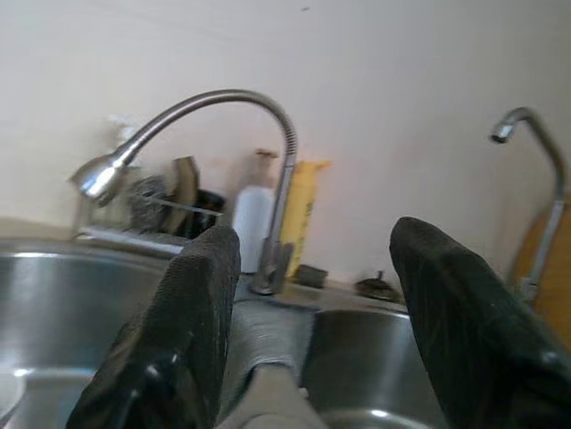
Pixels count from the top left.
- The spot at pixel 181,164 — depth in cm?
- 52.6 cm.
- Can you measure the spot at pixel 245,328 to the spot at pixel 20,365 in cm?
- 29.1 cm.
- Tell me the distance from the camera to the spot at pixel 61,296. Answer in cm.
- 46.7 cm.
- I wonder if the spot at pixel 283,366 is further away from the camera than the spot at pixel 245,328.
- No.
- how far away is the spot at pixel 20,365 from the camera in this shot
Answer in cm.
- 43.9 cm.
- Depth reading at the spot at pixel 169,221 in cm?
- 53.2 cm.
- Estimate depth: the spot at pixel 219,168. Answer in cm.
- 59.7 cm.
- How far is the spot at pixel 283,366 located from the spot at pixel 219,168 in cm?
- 36.1 cm.
